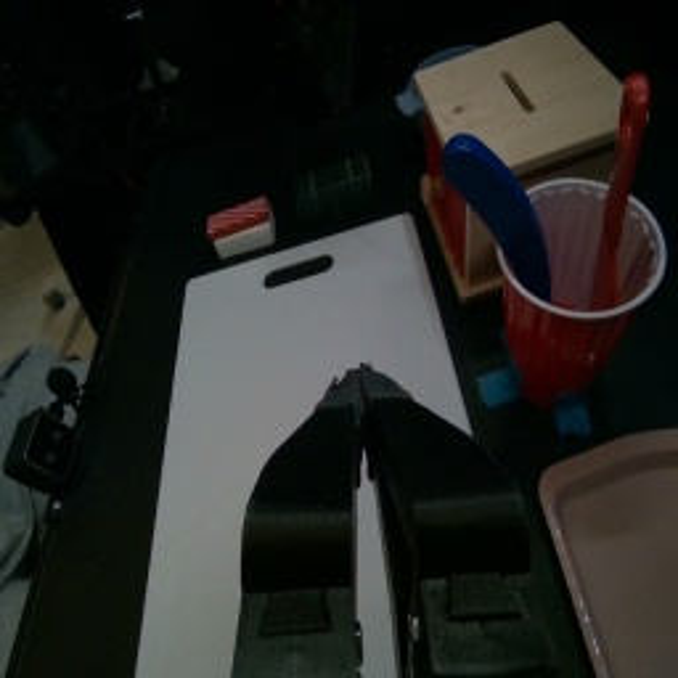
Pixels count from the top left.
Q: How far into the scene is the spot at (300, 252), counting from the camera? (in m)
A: 0.480
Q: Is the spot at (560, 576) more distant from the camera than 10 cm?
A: Yes
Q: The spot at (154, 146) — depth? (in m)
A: 0.676
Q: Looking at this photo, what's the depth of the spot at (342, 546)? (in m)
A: 0.071
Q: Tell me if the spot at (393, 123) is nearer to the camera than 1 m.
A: Yes
